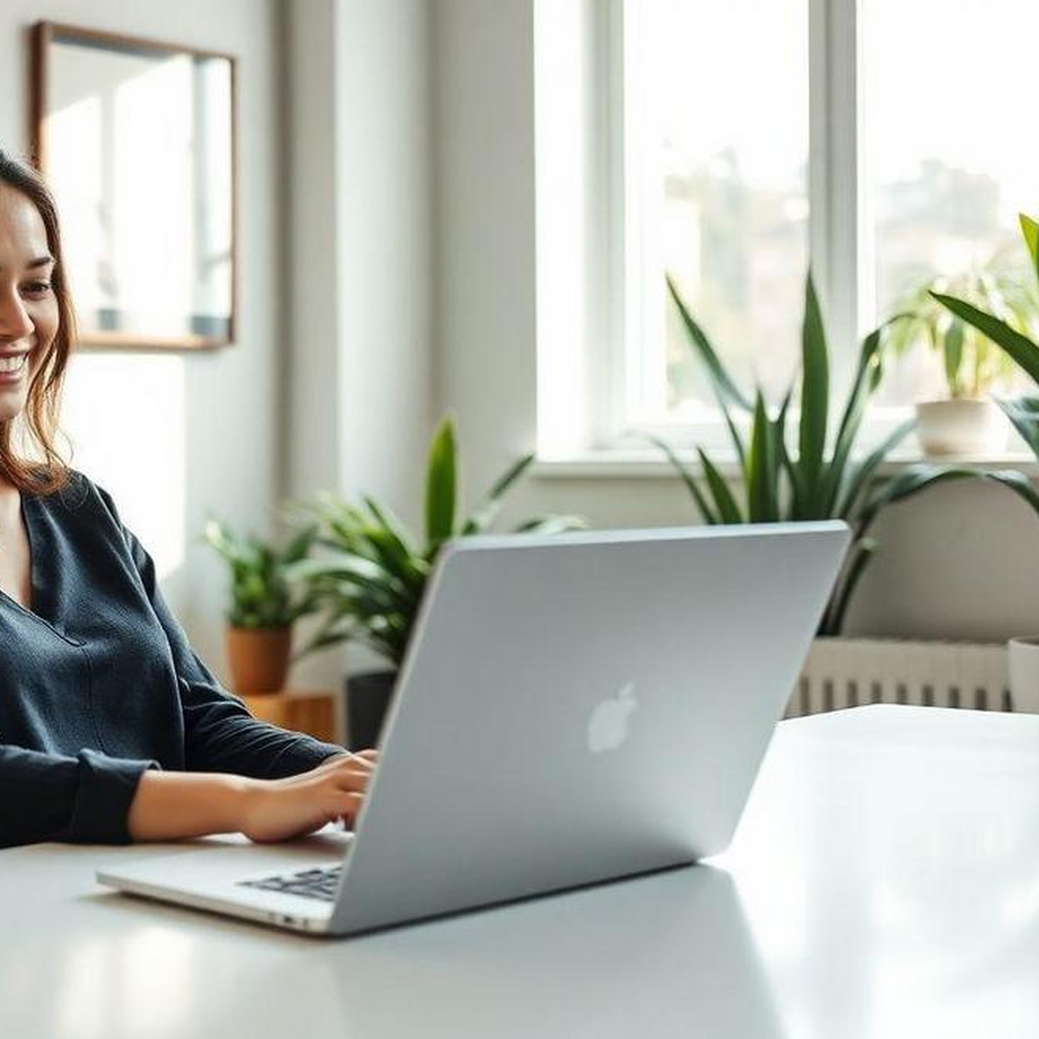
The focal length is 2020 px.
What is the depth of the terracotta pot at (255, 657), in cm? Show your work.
Edge pixels: (259, 627), (259, 696)
Actual span ~ 14.8 cm
Apparent span = 696 - 627 = 69 px
Distance = focal length * actual span / apparent span = 2020 * 14.8 / 69 = 433.3 cm
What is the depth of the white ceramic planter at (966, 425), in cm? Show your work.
Edge pixels: (914, 429), (1007, 429)
Actual span ~ 17.4 cm
Apparent span = 1007 - 914 = 93 px
Distance = focal length * actual span / apparent span = 2020 * 17.4 / 93 = 377.9 cm
